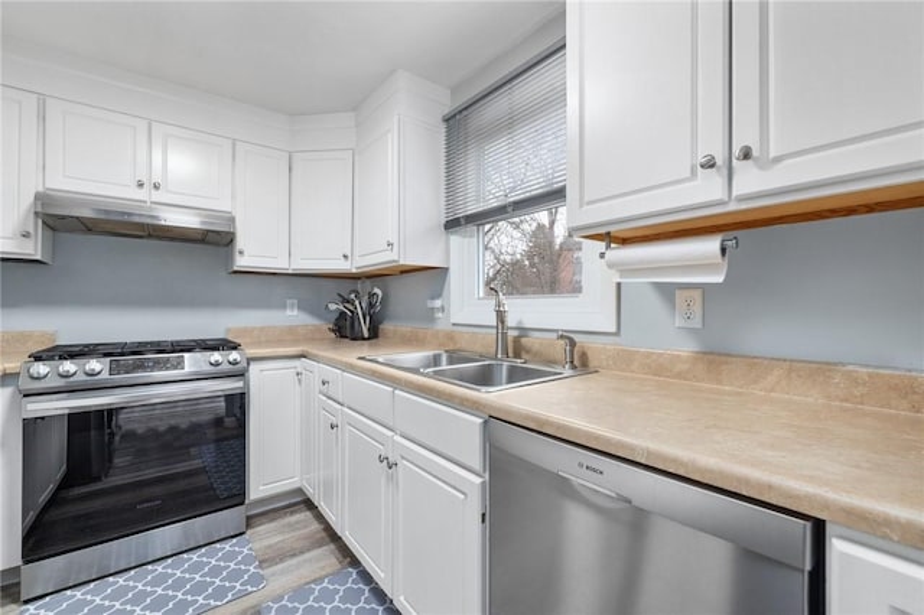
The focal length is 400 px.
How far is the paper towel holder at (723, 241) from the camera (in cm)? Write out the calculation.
Edges: (605, 248), (739, 244)
True size ≈ 32.8 cm
Size in pixels = √((739 − 605)² + (248 − 244)²) = 134 px
Distance from the camera = focal length × true size ÷ size in pixels = 400 × 32.8 ÷ 134 = 97.9 cm
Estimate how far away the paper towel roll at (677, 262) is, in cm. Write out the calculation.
Edges: (603, 258), (728, 258)
True size ≈ 33.6 cm
Size in pixels = 728 − 603 = 125 px
Distance from the camera = focal length × true size ÷ size in pixels = 400 × 33.6 ÷ 125 = 107.5 cm
